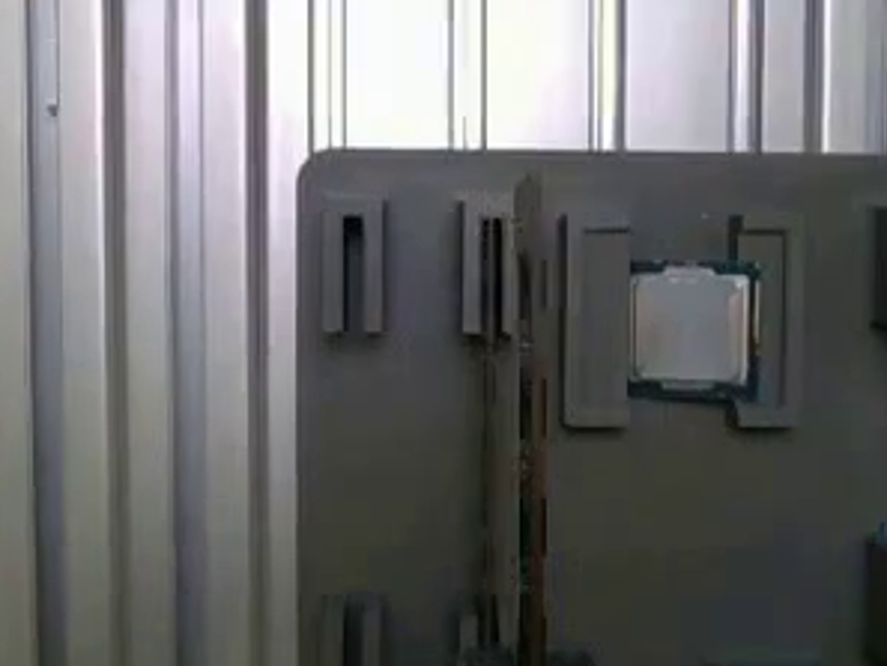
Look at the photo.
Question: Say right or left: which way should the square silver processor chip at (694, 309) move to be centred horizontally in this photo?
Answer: left

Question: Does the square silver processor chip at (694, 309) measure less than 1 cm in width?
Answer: no

